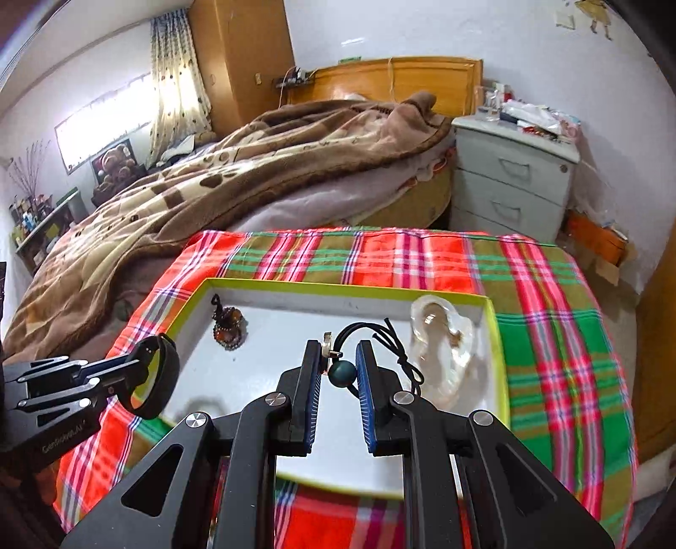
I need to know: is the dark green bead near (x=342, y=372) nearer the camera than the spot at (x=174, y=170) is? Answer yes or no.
yes
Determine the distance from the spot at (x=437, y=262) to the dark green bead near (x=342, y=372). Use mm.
195 millimeters
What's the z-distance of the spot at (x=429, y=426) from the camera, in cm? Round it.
6 centimeters
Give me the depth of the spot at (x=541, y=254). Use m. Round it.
0.25 meters
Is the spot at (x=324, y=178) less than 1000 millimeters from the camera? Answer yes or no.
yes
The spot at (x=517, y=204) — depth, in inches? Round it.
24 inches
